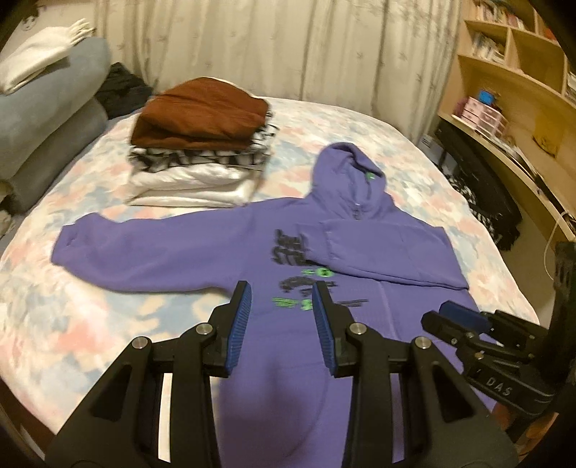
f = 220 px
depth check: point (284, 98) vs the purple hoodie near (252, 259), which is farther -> point (284, 98)
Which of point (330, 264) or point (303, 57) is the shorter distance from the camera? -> point (330, 264)
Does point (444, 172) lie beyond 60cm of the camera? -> yes
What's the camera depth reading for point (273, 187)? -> 54.0cm
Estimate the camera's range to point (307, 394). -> 21.0cm
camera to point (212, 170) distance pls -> 41.3cm
